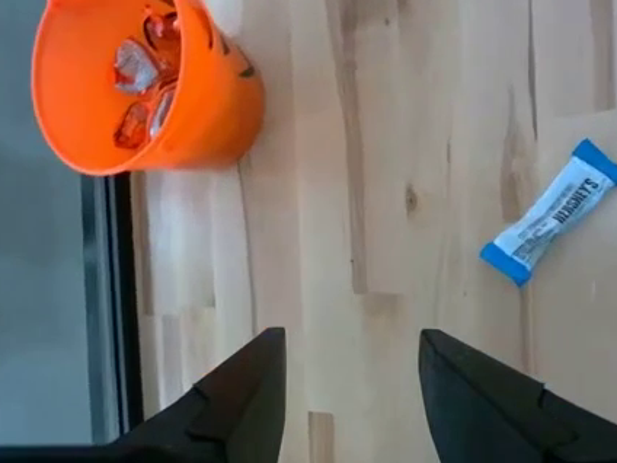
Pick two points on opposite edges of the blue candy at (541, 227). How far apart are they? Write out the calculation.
Actual size ≈ 9.2 cm
Endpoints: (502, 271), (608, 155)
Apparent size = √((608 − 502)² + (271 − 155)²) = 157 px
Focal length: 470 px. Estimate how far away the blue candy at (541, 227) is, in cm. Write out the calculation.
Distance = focal length × actual size / apparent size = 470 × 9.2 / 157 = 27.5 cm
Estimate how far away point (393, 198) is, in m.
0.35
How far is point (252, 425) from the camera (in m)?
0.07
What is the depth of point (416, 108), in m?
0.34
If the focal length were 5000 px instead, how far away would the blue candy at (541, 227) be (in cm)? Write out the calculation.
Distance = focal length × actual size / apparent size = 5000 × 9.2 / 157 = 293.0 cm
